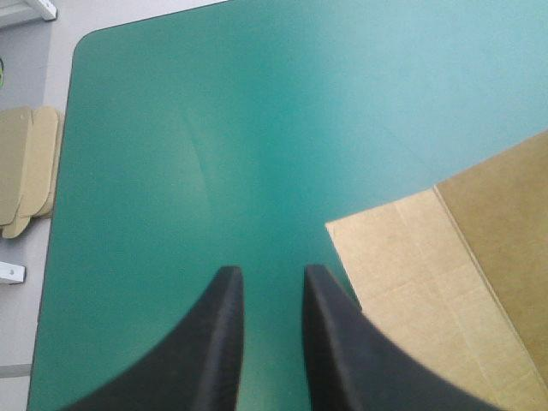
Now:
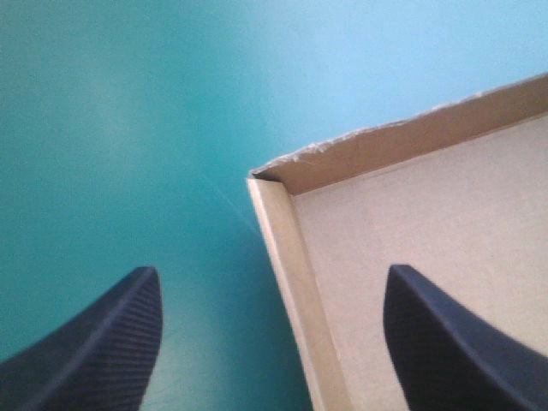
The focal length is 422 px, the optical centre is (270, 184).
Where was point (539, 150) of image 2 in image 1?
out of view
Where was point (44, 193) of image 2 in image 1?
[277, 149]
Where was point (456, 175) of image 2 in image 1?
out of view
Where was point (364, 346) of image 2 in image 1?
out of view
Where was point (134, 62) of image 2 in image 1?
[356, 63]
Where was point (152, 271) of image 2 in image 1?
on the gripper
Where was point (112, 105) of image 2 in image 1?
[336, 91]
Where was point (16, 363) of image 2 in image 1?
on the gripper
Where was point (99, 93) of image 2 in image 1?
[327, 83]
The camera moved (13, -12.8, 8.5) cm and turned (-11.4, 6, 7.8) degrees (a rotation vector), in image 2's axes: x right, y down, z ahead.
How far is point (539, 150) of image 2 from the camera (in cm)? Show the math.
Same point in image 1: out of view, so can't triangulate
Estimated depth ≈ 27.8 cm
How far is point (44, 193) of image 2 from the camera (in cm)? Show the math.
Same point in image 1: (277, 149)
Lens distortion: small
Corrected for the turn = (277, 149) rotated by (11.4, -6, -7.8) degrees = (221, 64)
Shift in x = 221 - 44 = 177 px
Pixels from centre = 221 - 270 = -49 px
Depth = (focal length * move right - pixels from centre * move ahead) / shift = (422 * 13 - (-49) * 8.5) / 177 = (5486 - (-416.5)) / 177 = 5902.5 / 177 = 33.3 cm
